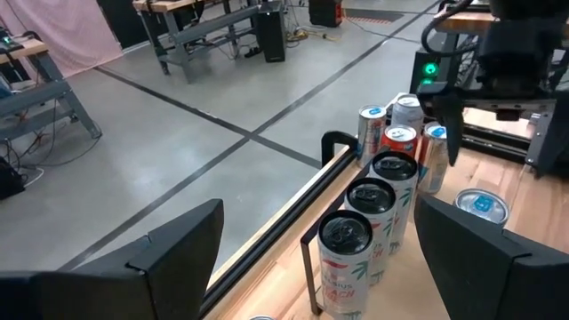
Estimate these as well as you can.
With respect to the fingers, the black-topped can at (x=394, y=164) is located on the right.
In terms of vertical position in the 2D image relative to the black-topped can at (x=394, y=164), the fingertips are further down.
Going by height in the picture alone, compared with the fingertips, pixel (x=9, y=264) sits lower.
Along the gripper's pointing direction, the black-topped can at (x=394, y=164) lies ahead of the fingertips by 23.9 cm.
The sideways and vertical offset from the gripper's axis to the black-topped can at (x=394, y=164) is 12.3 cm right and 7.0 cm down.
